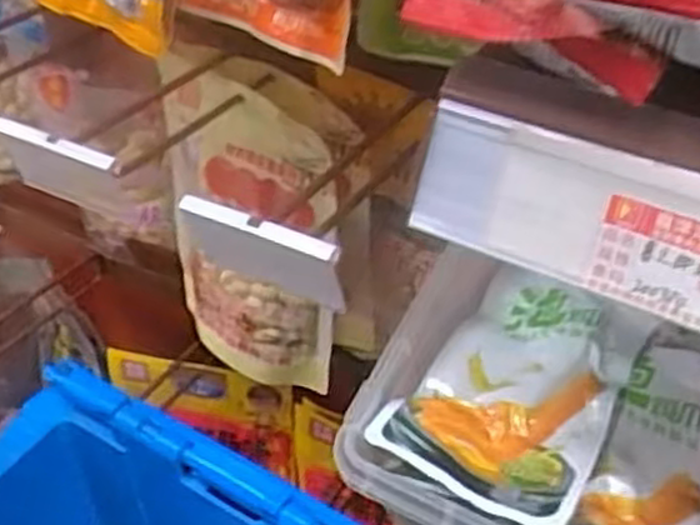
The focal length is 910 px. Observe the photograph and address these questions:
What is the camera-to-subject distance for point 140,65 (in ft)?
2.13

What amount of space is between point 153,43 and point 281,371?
26.6 centimetres

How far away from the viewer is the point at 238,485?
1.236 ft

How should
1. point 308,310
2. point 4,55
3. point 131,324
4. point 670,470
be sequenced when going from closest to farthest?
1. point 670,470
2. point 308,310
3. point 4,55
4. point 131,324

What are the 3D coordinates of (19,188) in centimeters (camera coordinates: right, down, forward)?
(-32.2, -7.2, 88.9)

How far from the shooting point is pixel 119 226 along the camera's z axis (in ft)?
2.53

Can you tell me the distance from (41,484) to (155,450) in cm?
12.4

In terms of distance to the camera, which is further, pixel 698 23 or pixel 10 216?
pixel 10 216

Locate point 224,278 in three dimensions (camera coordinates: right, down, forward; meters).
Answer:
(-0.092, 0.011, 0.668)

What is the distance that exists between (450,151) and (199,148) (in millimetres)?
367

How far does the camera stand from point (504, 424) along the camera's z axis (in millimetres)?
393

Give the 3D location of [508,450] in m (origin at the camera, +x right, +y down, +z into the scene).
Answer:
(0.067, 0.080, 0.386)

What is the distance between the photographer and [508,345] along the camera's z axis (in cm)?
42.5

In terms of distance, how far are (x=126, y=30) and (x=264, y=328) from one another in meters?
0.23

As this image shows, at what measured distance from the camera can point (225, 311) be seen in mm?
677

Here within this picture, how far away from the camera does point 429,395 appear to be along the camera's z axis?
0.41 metres

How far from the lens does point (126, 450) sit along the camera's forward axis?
40.3 cm

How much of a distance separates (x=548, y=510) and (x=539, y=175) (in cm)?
14.6

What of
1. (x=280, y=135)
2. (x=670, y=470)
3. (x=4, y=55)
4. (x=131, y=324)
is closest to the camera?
(x=670, y=470)

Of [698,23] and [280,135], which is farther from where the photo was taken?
[280,135]

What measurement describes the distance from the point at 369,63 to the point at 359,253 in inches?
6.55

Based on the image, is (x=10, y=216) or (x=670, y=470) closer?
(x=670, y=470)

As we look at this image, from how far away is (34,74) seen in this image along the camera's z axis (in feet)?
2.32
